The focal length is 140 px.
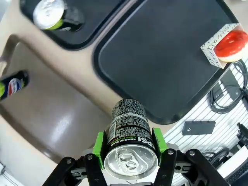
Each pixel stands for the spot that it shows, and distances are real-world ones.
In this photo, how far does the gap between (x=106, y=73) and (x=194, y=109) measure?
0.384m

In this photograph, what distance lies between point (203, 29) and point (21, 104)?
53.5 centimetres

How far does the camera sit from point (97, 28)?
0.269 m

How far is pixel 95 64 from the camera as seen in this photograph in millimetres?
297

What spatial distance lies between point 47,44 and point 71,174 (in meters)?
0.310

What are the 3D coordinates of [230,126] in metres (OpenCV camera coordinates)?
(0.509, 0.127, 0.548)

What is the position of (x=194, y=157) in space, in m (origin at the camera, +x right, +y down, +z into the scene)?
(0.049, 0.041, 0.087)

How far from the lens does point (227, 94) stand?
1.540 feet

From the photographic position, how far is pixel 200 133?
53.5 centimetres

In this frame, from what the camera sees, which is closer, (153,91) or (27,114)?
(153,91)

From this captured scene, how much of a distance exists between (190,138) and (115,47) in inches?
19.82

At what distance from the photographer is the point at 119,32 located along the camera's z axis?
0.894 ft

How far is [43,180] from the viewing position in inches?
20.63

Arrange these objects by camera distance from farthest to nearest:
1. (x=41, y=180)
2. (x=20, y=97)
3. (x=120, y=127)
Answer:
(x=41, y=180) → (x=20, y=97) → (x=120, y=127)

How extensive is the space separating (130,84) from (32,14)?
31.2 cm

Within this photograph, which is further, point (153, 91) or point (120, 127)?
point (153, 91)

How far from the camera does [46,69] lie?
0.995 ft

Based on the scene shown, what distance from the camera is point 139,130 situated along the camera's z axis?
123mm

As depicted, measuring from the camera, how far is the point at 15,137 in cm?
40.7

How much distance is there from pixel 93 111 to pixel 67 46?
0.172 m

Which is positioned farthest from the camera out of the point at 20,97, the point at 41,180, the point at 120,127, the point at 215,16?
the point at 41,180

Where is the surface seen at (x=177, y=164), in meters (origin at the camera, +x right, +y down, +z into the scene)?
(0.038, 0.048, 0.092)

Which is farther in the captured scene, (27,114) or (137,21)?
(27,114)
